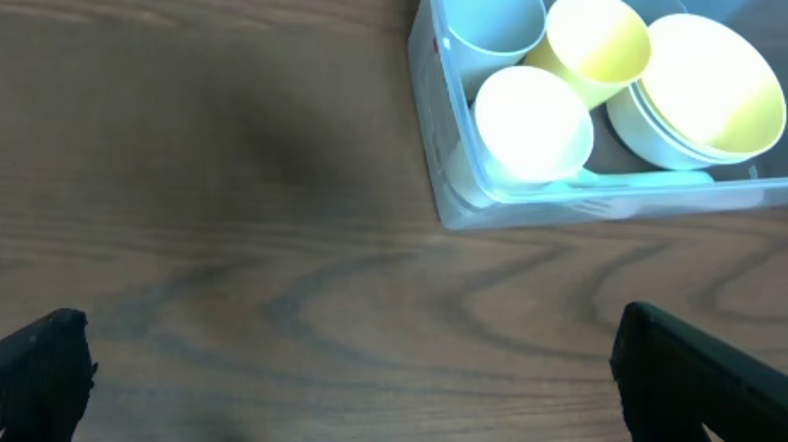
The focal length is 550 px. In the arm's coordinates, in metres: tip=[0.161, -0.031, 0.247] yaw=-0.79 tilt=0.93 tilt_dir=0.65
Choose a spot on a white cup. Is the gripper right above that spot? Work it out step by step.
White cup: at (531, 146)
Spot straight below the gripper: (262, 389)
Offset right in the picture ≈ 0.141 m
Offset up in the picture ≈ 0.128 m
Picture right, in the arm's axes = (cos(yaw), sin(yaw)) = (cos(-0.79), sin(-0.79)) = (0.704, -0.710)
Picture up, in the arm's axes = (-sin(yaw), cos(yaw)) = (0.710, 0.704)
Move = offset right × picture right + offset up × picture up = 0.141 × (0.704, -0.710) + 0.128 × (0.710, 0.704) = (0.190, -0.010) m
New position = tip + move = (0.161, -0.031) + (0.190, -0.010) = (0.351, -0.041) m
Distance to move = √(0.190² + (-0.010)²) = 0.190 m
Lined up (within 0.02 m)? 0.190 ≥ 0.02, so no
